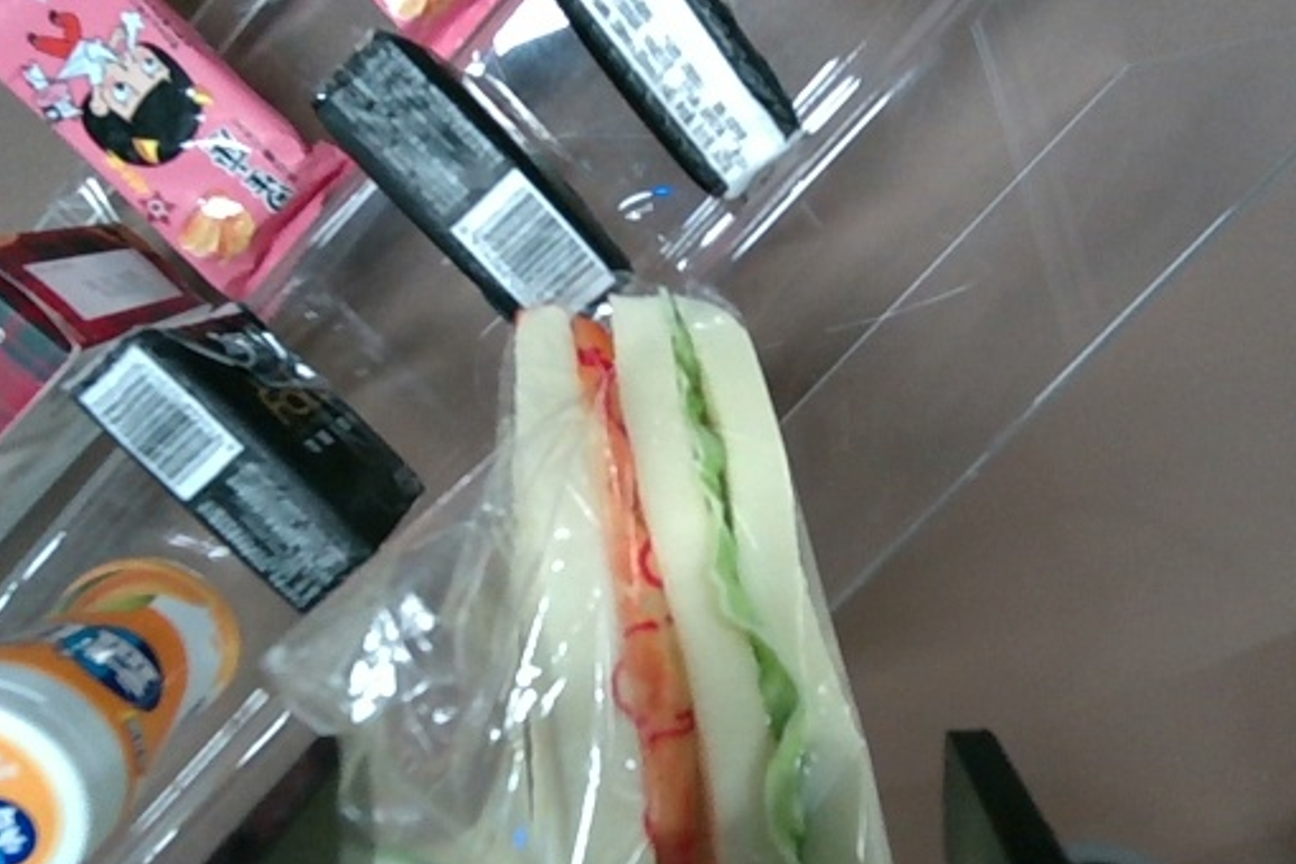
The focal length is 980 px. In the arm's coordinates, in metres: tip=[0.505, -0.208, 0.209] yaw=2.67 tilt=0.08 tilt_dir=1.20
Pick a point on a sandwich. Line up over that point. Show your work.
Sandwich: pixel (707, 834)
Spot straight below the gripper: (666, 741)
Offset right in the image: about 0.007 m
Offset up in the image: about -0.012 m
Image right, in the arm's axes = (cos(yaw), sin(yaw)) = (cos(2.67), sin(2.67)) = (-0.891, 0.454)
Image up, in the arm's axes = (-sin(yaw), cos(yaw)) = (-0.454, -0.891)
Move = offset right * image right + offset up * image up = 0.007 * (-0.891, 0.454) + (-0.012) * (-0.454, -0.891) = (-0.001, 0.014) m
Target = tip + move = (0.505, -0.208) + (-0.001, 0.014) = (0.504, -0.194) m
Length of the move = sqrt((-0.001)^2 + 0.014^2) = 0.014 m
Lined up before moving (within 0.02 m)? 0.014 < 0.02, so yes
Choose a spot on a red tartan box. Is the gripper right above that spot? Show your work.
Red tartan box: pixel (1, 313)
Spot straight below the gripper: (666, 741)
Offset right in the image: about -0.170 m
Offset up in the image: about 0.060 m
Image right, in the arm's axes = (cos(yaw), sin(yaw)) = (cos(2.67), sin(2.67)) = (-0.891, 0.454)
Image up, in the arm's axes = (-sin(yaw), cos(yaw)) = (-0.454, -0.891)
Move = offset right * image right + offset up * image up = -0.170 * (-0.891, 0.454) + 0.060 * (-0.454, -0.891) = (0.124, -0.131) m
Target = tip + move = (0.505, -0.208) + (0.124, -0.131) = (0.629, -0.339) m
Length of the move = sqrt(0.124^2 + (-0.131)^2) = 0.180 m
Lined up (within 0.02 m)? 0.180 >= 0.02, so no
